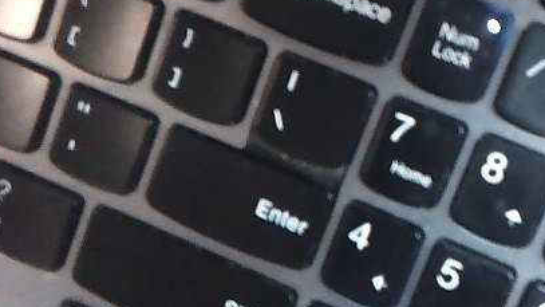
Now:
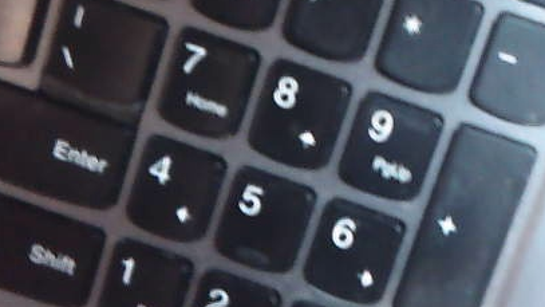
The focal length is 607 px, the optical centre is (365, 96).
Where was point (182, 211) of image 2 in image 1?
[378, 279]
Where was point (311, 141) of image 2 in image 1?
[517, 219]
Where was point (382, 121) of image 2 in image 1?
out of view
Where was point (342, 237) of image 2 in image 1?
out of view
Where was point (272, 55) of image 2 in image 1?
[482, 129]
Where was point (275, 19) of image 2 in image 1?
[487, 93]
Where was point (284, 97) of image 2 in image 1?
[492, 172]
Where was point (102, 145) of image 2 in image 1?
[303, 207]
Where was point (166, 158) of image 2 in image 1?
[367, 225]
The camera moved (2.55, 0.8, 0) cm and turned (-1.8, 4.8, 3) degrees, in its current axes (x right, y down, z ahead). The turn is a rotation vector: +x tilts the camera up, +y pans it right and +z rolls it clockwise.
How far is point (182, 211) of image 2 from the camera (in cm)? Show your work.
In image 1: (378, 279)
Lens distortion: small
Corrected for the turn = (378, 279) rotated by (1.8, -4.8, -3) degrees = (336, 259)
Parallax in x = 336 - 182 = 154 px
Pixels from centre = 336 - 365 = -29 px
Depth = (focal length * move right - pixels from centre * move ahead) / parallax = (607 * 2.55 - (-29) * 0) / 154 = (1547.85 - 0) / 154 = 1547.85 / 154 = 10.1 cm
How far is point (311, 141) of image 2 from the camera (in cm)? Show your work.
In image 1: (517, 219)
Lens distortion: small
Corrected for the turn = (517, 219) rotated by (1.8, -4.8, -3) degrees = (469, 191)
Parallax in x = 469 - 311 = 158 px
Pixels from centre = 469 - 365 = 104 px
Depth = (focal length * move right - pixels from centre * move ahead) / parallax = (607 * 2.55 - 104 * 0) / 158 = (1547.85 - 0) / 158 = 1547.85 / 158 = 9.8 cm
